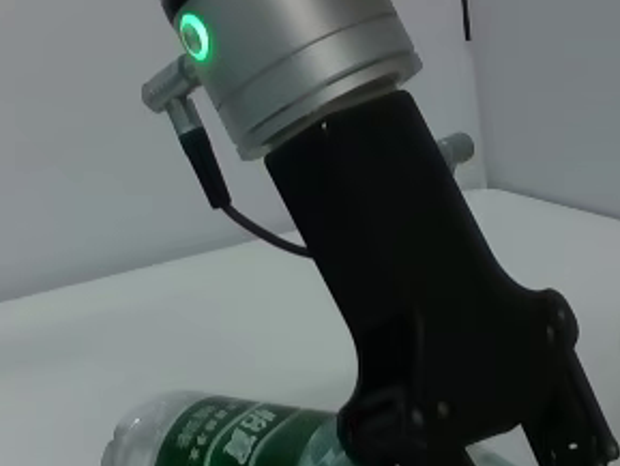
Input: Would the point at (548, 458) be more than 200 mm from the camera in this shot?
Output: Yes.
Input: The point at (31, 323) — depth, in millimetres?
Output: 764 mm.
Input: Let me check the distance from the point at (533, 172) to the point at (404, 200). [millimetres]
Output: 566 mm.
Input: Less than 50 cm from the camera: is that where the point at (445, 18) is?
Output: No.
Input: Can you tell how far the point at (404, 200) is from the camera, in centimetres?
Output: 32.3 cm.
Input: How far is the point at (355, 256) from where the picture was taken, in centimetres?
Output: 32.5 cm.
